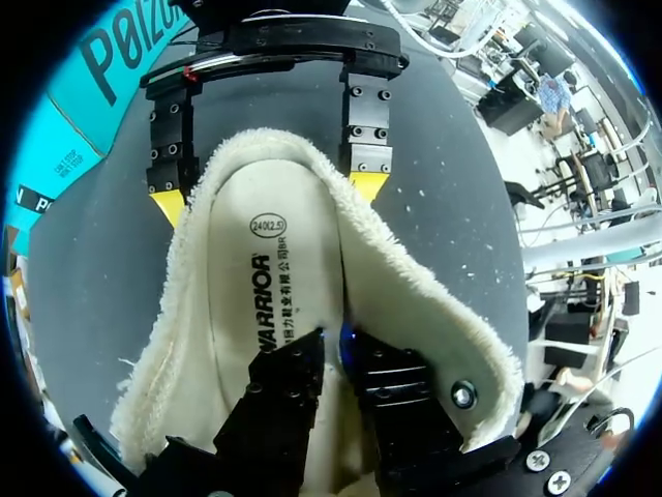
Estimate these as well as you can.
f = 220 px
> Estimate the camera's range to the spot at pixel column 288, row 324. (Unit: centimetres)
9.7 cm
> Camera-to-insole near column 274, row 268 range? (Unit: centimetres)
9.6 cm
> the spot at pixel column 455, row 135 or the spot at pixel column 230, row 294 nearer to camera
the spot at pixel column 230, row 294
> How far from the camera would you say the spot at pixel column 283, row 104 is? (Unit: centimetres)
13.8 cm
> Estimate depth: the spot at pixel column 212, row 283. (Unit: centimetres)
9.0 cm
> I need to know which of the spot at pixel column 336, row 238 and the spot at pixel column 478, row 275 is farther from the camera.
the spot at pixel column 478, row 275
